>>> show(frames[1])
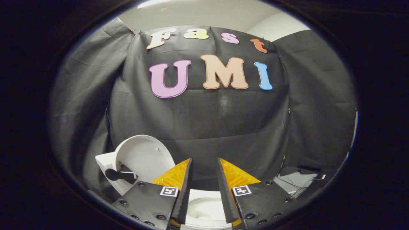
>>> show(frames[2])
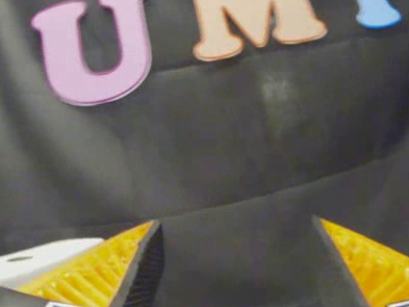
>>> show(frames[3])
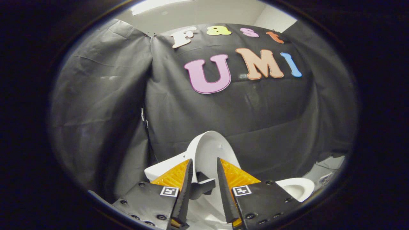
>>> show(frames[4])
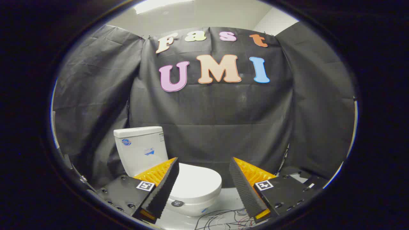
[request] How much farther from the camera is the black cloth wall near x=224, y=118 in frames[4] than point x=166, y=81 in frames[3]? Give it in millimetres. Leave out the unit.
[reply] 156
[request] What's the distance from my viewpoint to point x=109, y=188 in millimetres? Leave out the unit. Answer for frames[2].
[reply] 753
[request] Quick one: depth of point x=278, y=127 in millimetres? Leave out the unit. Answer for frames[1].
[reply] 775
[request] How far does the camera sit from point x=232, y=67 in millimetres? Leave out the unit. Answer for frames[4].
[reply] 735
